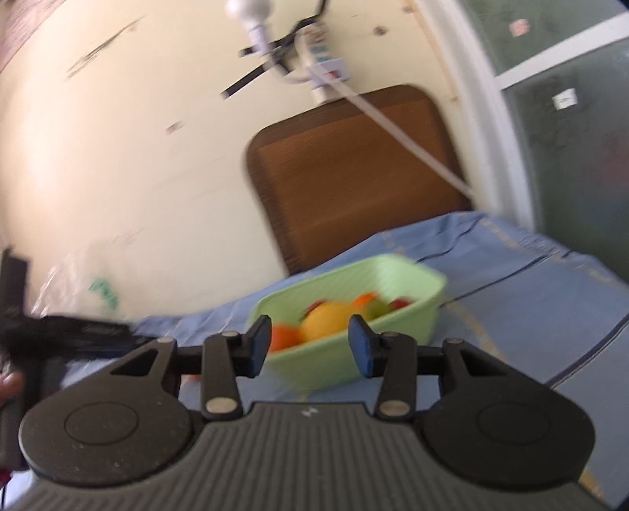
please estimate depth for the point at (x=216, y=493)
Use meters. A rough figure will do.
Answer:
0.03 m
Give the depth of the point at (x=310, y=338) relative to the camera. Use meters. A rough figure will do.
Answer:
0.22 m
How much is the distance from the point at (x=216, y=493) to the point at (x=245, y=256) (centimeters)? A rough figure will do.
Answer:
54 cm
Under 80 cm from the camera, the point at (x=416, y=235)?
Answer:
Yes
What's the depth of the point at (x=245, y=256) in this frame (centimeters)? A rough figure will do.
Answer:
56 cm
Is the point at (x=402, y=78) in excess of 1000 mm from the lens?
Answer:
No
